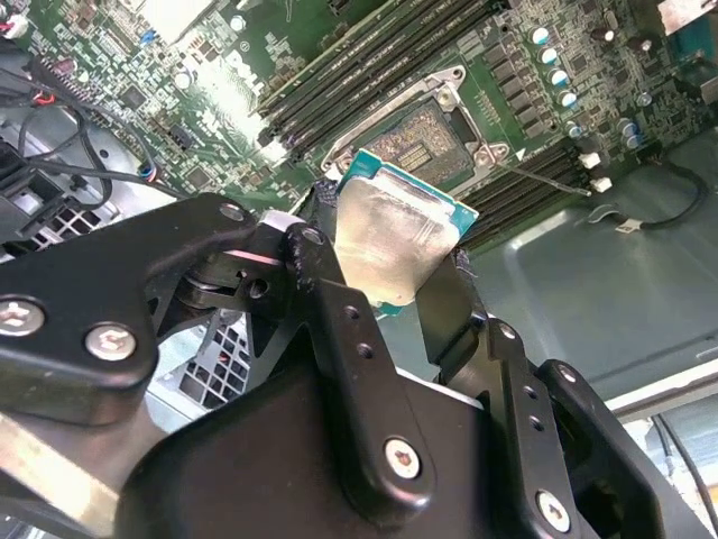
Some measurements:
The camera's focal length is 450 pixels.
How far does the camera sit from pixel (284, 405), in metres? That's 0.069 m.
Can you tell me which is farther away, pixel (573, 374) or pixel (346, 345)? Probably pixel (573, 374).
Can you tell how far pixel (212, 368) is from the camera, in metres? I'd say 0.337 m.
